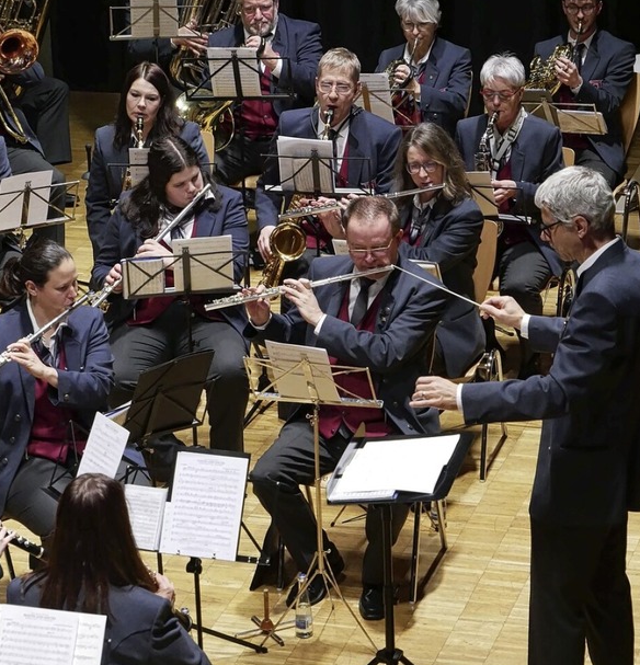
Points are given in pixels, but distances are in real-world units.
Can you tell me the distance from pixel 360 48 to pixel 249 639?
10.5 meters

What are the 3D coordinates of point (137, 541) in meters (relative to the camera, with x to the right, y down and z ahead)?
(-0.50, 0.58, 7.59)

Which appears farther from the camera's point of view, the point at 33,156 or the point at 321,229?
the point at 33,156

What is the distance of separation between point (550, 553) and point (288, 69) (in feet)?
23.8

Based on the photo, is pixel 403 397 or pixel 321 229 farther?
pixel 321 229

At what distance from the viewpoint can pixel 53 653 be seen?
19.2 ft

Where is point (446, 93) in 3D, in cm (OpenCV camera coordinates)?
(67, -127, 1463)

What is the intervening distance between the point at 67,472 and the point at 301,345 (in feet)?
2.98

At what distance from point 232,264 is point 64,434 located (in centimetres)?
125

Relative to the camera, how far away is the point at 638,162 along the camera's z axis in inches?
702

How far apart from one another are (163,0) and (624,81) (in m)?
2.48

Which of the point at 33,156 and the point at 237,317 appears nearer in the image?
the point at 237,317

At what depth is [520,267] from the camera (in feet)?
40.4

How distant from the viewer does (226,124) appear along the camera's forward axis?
14751mm

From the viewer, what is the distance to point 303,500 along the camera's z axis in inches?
366

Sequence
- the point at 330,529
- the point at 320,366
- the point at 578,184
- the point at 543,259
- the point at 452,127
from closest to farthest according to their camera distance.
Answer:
the point at 578,184 < the point at 320,366 < the point at 330,529 < the point at 543,259 < the point at 452,127

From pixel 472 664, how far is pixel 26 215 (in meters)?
3.85

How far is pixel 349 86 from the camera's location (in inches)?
481

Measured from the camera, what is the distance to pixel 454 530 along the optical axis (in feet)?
33.5

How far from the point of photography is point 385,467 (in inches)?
285

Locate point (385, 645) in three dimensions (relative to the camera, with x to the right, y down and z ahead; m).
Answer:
(0.20, 0.97, 8.51)

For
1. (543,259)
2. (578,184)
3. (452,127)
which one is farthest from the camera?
(452,127)

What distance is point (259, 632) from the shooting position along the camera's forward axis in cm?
901
